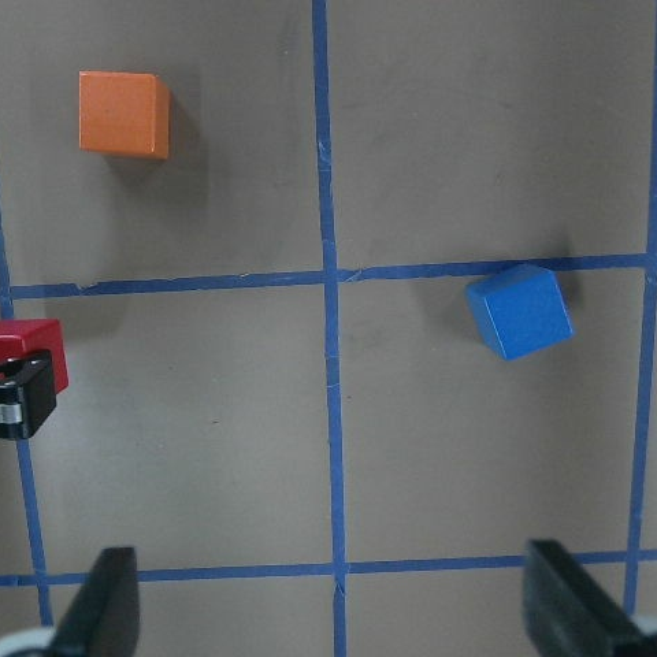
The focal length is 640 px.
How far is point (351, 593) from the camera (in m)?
0.520
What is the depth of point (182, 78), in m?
0.447
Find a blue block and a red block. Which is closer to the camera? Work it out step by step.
Blue block: at (518, 307), depth: about 42.2 cm
Red block: at (10, 338), depth: about 36.4 cm
Depths: 36.4 < 42.2
Answer: red block
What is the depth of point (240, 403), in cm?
49.1
